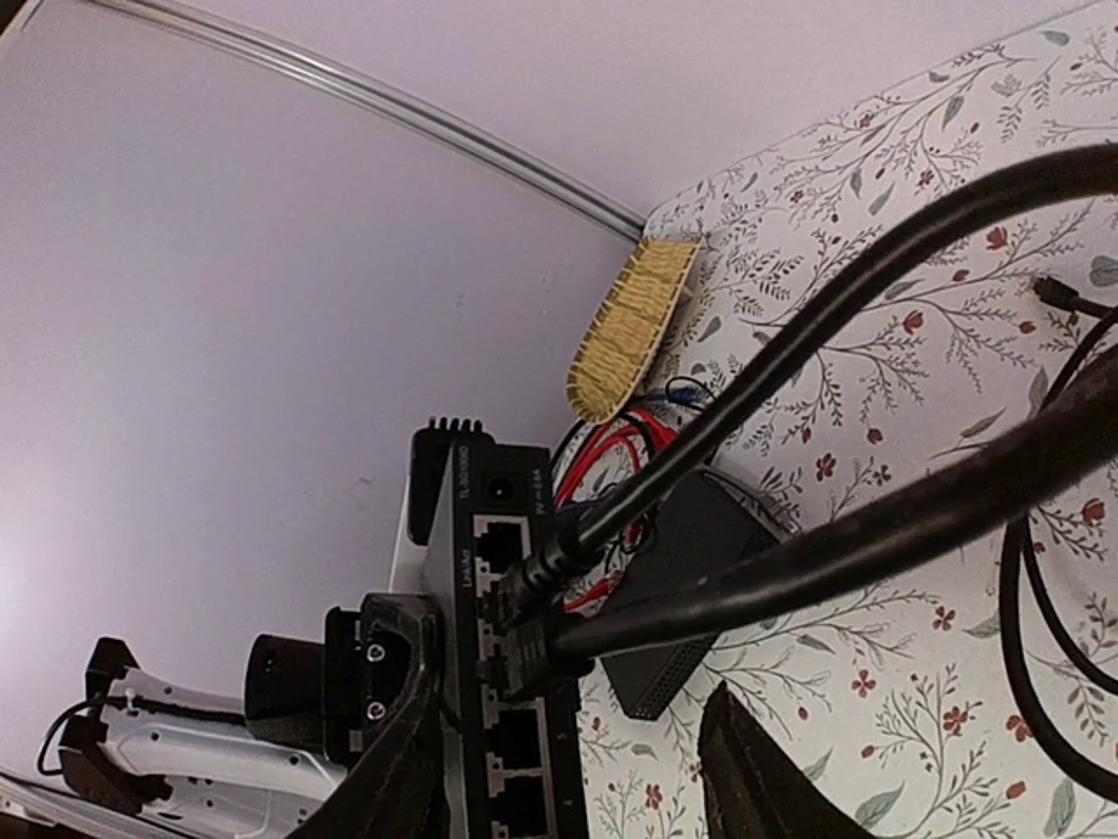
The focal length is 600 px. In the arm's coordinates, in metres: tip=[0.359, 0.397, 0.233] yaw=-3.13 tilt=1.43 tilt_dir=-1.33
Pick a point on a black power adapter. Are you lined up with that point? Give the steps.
Black power adapter: at (711, 525)
Going straight down, the gripper lands at: (1024, 747)
Offset right in the image ≈ -0.125 m
Offset up in the image ≈ 0.207 m
Image right, in the arm's axes = (cos(yaw), sin(yaw)) = (cos(-3.13), sin(-3.13)) = (-1.000, -0.012)
Image up, in the arm's axes = (-sin(yaw), cos(yaw)) = (0.012, -1.000)
Move = offset right * image right + offset up * image up = -0.125 * (-1.000, -0.012) + 0.207 * (0.012, -1.000) = (0.127, -0.205) m
New position = tip + move = (0.359, 0.397) + (0.127, -0.205) = (0.486, 0.192) m
Distance to move = sqrt(0.127^2 + (-0.205)^2) = 0.241 m
Lined up (within 0.02 m)? 0.241 >= 0.02, so no
